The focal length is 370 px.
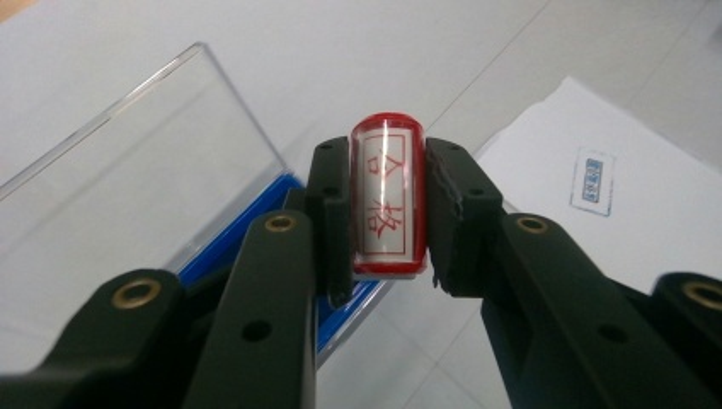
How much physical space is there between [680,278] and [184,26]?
32.0cm

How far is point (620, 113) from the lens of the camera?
0.25 metres

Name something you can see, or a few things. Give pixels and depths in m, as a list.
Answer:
- blue ink pad case [229, 242]: 0.201 m
- red stamp [387, 205]: 0.104 m

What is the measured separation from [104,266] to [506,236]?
0.23 metres

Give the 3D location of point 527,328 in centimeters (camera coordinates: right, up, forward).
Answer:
(3.2, -2.4, 7.2)

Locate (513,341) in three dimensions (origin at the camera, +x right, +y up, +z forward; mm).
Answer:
(30, -27, 73)

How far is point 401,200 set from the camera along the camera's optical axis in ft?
0.34

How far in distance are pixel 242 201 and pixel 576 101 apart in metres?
0.23

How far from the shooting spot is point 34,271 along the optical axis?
21.1cm

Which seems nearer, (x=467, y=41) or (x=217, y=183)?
(x=217, y=183)

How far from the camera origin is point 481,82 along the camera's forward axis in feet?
0.85

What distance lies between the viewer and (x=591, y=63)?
26.4cm

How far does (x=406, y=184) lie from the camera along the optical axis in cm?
10.5

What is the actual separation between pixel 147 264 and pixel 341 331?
0.392ft

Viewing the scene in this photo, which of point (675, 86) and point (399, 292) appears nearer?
point (399, 292)

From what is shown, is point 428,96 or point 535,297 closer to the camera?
point 535,297

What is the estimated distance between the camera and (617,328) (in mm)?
54

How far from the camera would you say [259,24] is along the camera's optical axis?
0.28 meters
